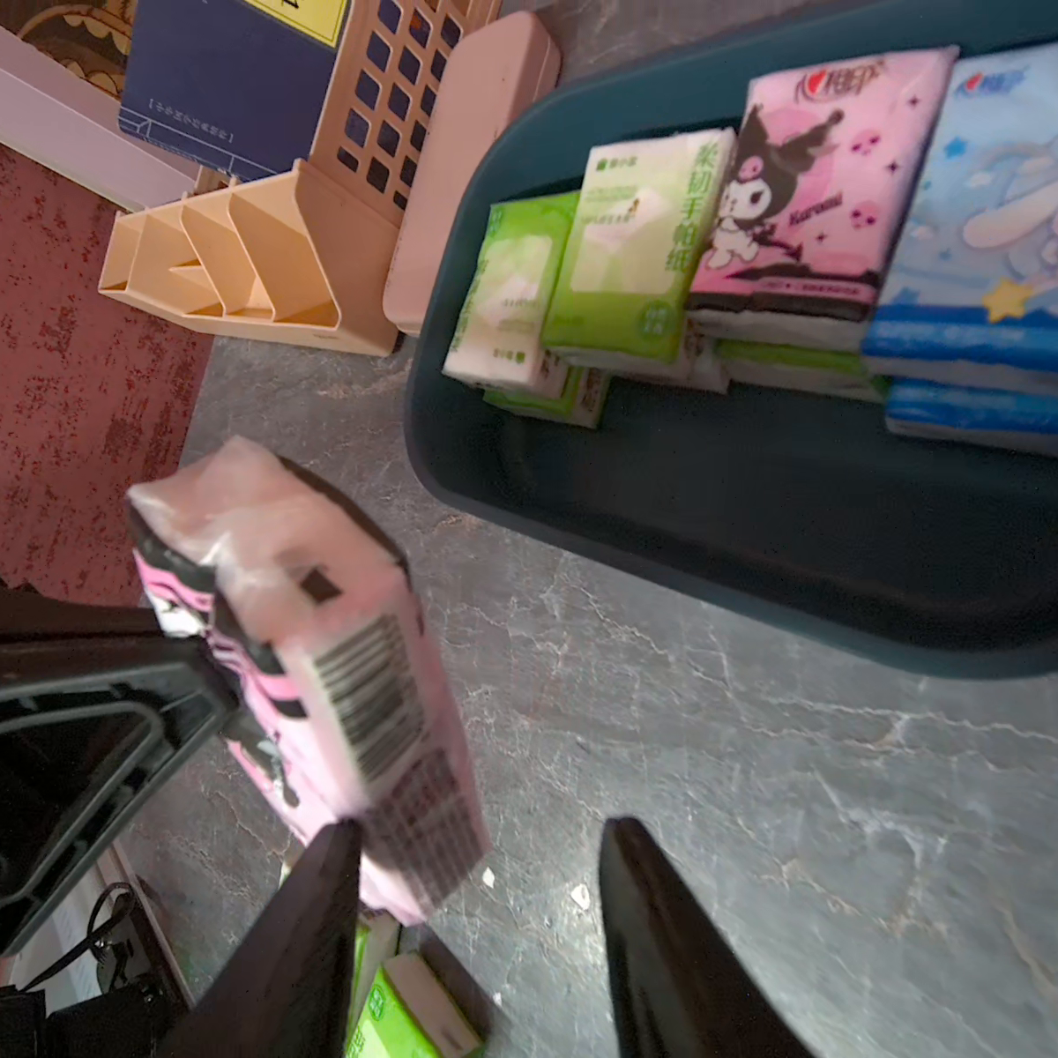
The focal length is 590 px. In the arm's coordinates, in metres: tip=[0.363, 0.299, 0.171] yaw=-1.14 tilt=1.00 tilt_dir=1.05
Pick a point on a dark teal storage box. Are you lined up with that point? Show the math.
Dark teal storage box: pixel (954, 560)
Going straight down, the gripper lands at: (771, 780)
Offset right in the image ≈ 0.062 m
Offset up in the image ≈ 0.062 m
Image right, in the arm's axes = (cos(yaw), sin(yaw)) = (cos(-1.14), sin(-1.14)) = (0.418, -0.909)
Image up, in the arm's axes = (-sin(yaw), cos(yaw)) = (0.909, 0.418)
Move = offset right × image right + offset up × image up = 0.062 × (0.418, -0.909) + 0.062 × (0.909, 0.418) = (0.082, -0.030) m
Goal = tip + move = (0.363, 0.299) + (0.082, -0.030) = (0.445, 0.269) m
Length of the move = √(0.082² + (-0.030)²) = 0.087 m
Lined up (within 0.02 m)? 0.087 ≥ 0.02, so no
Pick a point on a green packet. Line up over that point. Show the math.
Green packet: pixel (649, 185)
Going straight down, the gripper lands at: (771, 780)
Offset right in the image ≈ 0.003 m
Offset up in the image ≈ 0.186 m
Image right, in the arm's axes = (cos(yaw), sin(yaw)) = (cos(-1.14), sin(-1.14)) = (0.418, -0.909)
Image up, in the arm's axes = (-sin(yaw), cos(yaw)) = (0.909, 0.418)
Move = offset right × image right + offset up × image up = 0.003 × (0.418, -0.909) + 0.186 × (0.909, 0.418) = (0.170, 0.075) m
Goal = tip + move = (0.363, 0.299) + (0.170, 0.075) = (0.533, 0.374) m
Length of the move = √(0.170² + 0.075²) = 0.186 m
Already lined up (within 0.02 m)? 0.186 ≥ 0.02, so no
